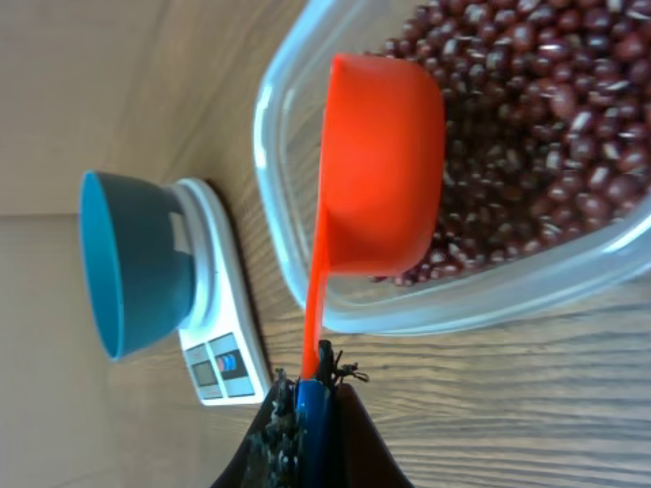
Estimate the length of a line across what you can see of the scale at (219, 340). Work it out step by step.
True size ~ 21.0 cm
Opposite edges: (178, 181), (236, 404)
Size in the image = sqrt((236 - 178)**2 + (404 - 181)**2) = 230 px
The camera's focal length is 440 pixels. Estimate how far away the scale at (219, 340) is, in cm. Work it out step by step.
Depth = focal length * true size / size in the image = 440 * 21.0 / 230 = 40.2 cm
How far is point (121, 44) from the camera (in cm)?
54.2
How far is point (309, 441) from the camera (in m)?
0.067
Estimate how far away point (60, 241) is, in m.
1.050
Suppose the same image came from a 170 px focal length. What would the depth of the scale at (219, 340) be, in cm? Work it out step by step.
Depth = focal length * true size / size in the image = 170 * 21.0 / 230 = 15.5 cm
